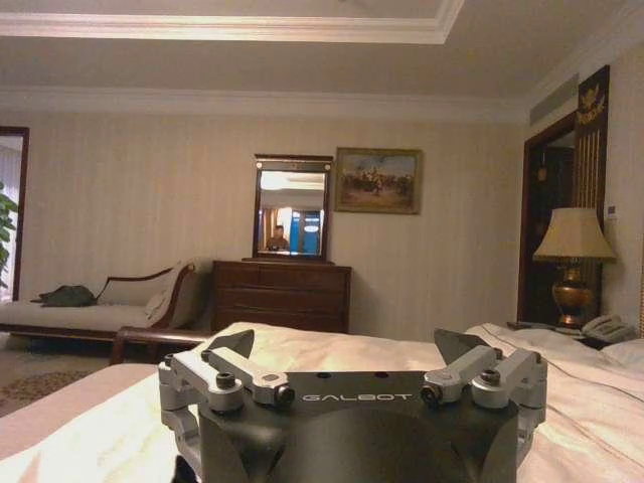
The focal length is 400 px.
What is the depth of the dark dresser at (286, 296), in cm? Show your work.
Actual size ≈ 110.0 cm
Opposite edges: (214, 295), (350, 297)
Apparent size = √((350 - 214)² + (297 - 295)²) = 136 px
Distance from the camera = focal length · actual size / apparent size = 400 · 110.0 / 136 = 323.5 cm
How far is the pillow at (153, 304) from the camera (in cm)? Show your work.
Actual size ≈ 24.4 cm
Opposite edges: (147, 316), (163, 289)
Apparent size = √((163 - 147)² + (316 - 289)²) = 31 px
Distance from the camera = focal length · actual size / apparent size = 400 · 24.4 / 31 = 314.8 cm
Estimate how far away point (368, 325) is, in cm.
361.1
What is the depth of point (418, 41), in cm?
268.4
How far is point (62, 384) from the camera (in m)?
2.60
